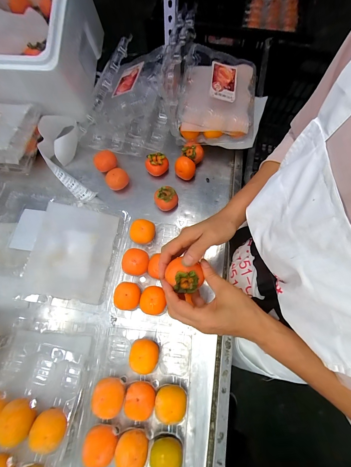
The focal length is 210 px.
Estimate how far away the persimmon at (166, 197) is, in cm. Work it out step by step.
Endpoints: (166, 186), (166, 212)
True span: about 6.2 cm
Apparent span = 212 - 186 = 26 px
Distance from the camera = focal length * true span / apparent span = 210 * 6.2 / 26 = 50.1 cm
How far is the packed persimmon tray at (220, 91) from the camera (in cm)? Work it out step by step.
Endpoints: (201, 44), (201, 135)
True span: about 21.1 cm
Apparent span = 135 - 44 = 91 px
Distance from the camera = focal length * true span / apparent span = 210 * 21.1 / 91 = 48.7 cm
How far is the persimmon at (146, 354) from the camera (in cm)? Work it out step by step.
Endpoints: (144, 338), (144, 375)
True span: about 6.9 cm
Apparent span = 375 - 338 = 37 px
Distance from the camera = focal length * true span / apparent span = 210 * 6.9 / 37 = 39.2 cm
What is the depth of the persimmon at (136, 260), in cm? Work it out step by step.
Endpoints: (135, 248), (135, 276)
True span: about 5.9 cm
Apparent span = 276 - 248 = 28 px
Distance from the camera = focal length * true span / apparent span = 210 * 5.9 / 28 = 44.2 cm
